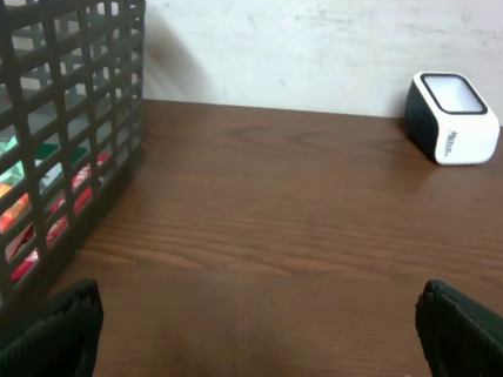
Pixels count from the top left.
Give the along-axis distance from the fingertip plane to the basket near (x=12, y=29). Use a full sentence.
The forward offset of the basket near (x=12, y=29) from the gripper's fingertips along the tool axis is 0.135 m.
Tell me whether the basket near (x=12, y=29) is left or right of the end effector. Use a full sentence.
Relative to the end effector, the basket near (x=12, y=29) falls on the left.
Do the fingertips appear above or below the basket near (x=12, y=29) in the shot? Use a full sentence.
The fingertips appear below the basket near (x=12, y=29) in the shot.
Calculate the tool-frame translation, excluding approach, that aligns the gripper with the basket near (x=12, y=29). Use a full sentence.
To center the basket near (x=12, y=29) on the tool axis, the gripper moves 0.126 m left and 0.050 m up.
